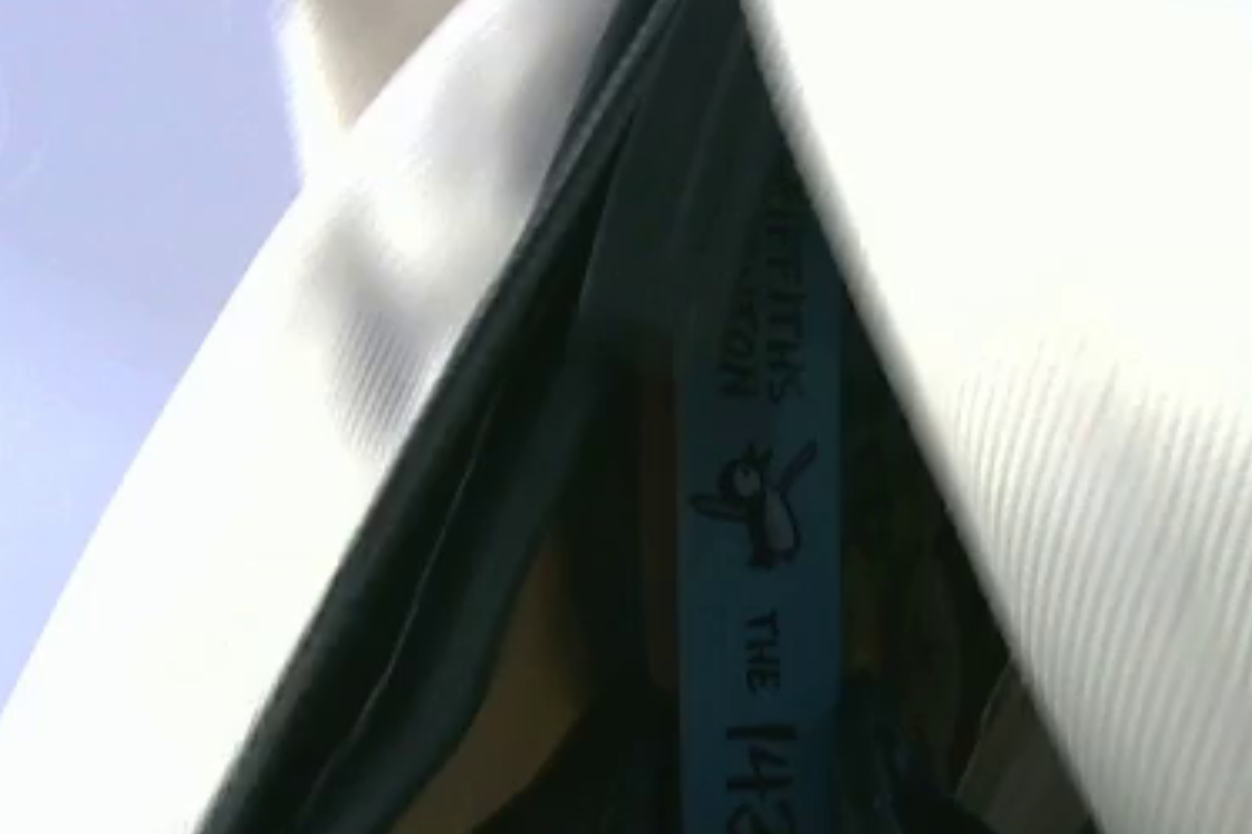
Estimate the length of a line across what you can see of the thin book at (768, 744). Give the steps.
Actual size ≈ 1.4 cm
Edge pixels: (682, 746), (836, 744)
Apparent size = √((836 − 682)² + (746 − 744)²) = 154 px
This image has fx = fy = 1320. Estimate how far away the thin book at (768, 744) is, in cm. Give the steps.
Depth = focal length × actual size ÷ apparent size = 1320 × 1.4 ÷ 154 = 12.0 cm
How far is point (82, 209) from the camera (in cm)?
51.7
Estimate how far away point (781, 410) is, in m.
0.126
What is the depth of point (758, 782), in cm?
12.1
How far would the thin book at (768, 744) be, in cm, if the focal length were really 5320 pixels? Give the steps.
Depth = focal length × actual size ÷ apparent size = 5320 × 1.4 ÷ 154 = 48.4 cm
